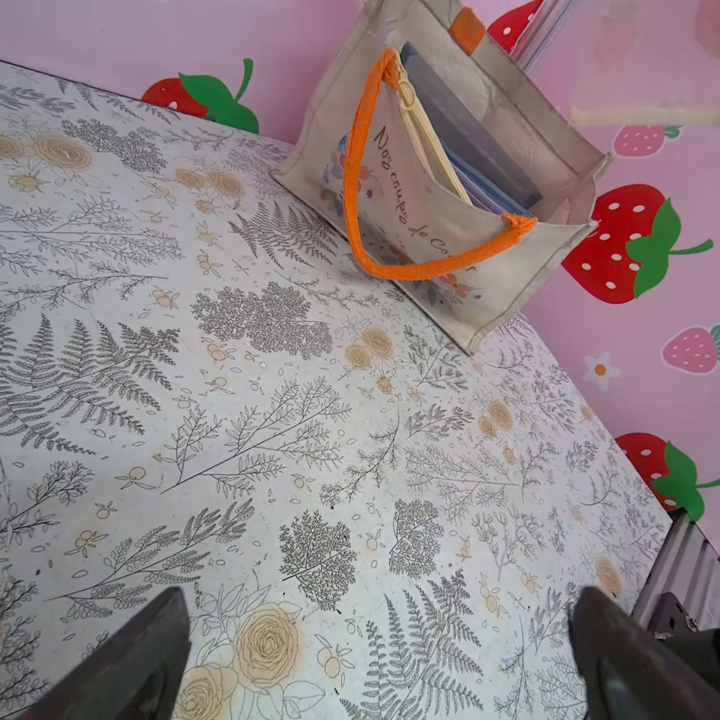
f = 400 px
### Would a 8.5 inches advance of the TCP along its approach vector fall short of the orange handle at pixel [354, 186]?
yes

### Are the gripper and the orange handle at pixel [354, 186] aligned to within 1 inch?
no

